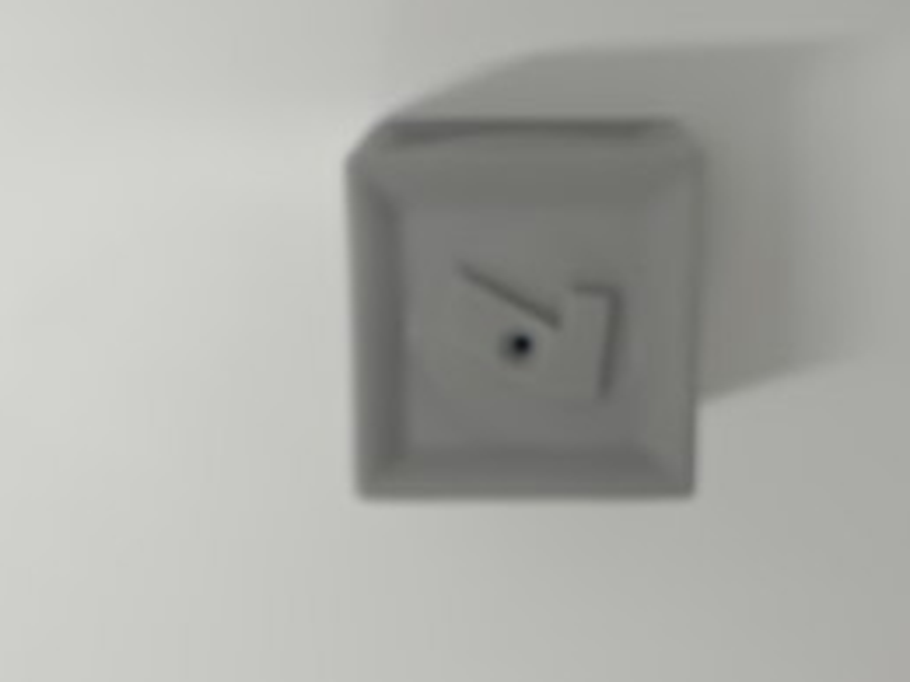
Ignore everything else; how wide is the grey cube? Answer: roughly 5.2 centimetres
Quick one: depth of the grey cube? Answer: roughly 27.1 centimetres
